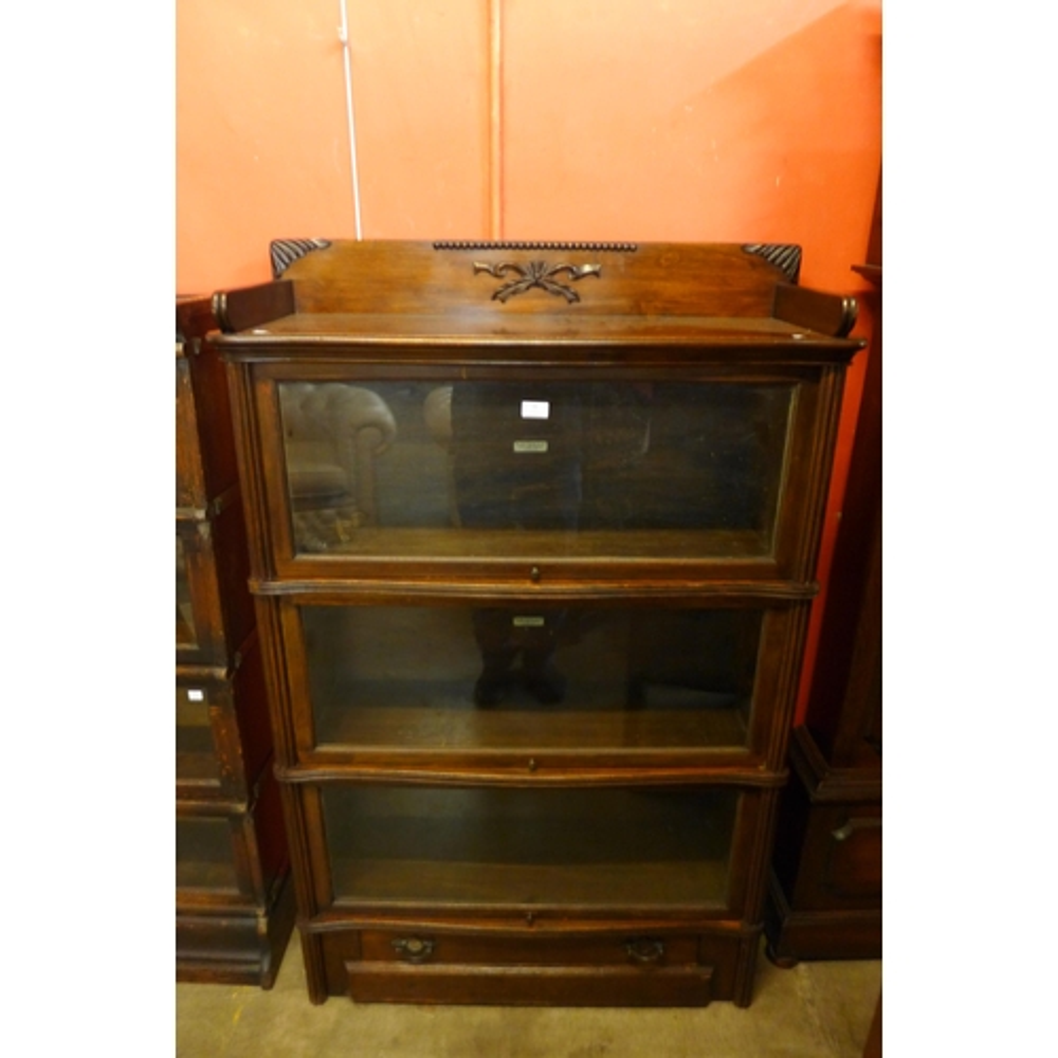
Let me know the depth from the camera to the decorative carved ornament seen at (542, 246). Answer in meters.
1.290
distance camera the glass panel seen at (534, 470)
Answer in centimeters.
125.1
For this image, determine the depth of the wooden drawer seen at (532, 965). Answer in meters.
1.447
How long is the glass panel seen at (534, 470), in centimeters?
74.8
